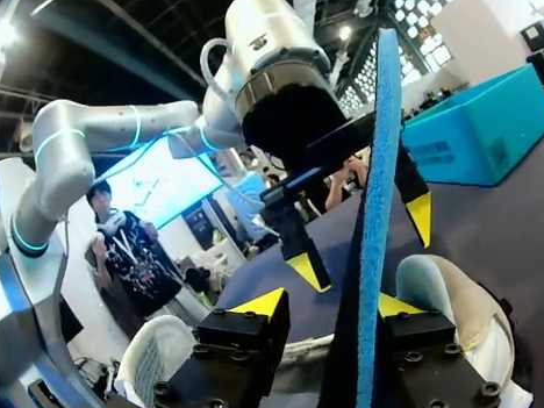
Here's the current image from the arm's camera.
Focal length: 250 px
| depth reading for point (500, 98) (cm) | 24 |
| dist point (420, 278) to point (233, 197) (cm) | 338 |
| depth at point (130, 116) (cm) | 48 |
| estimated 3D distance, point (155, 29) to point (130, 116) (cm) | 595 |
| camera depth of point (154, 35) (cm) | 436 |
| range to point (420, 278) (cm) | 8 |
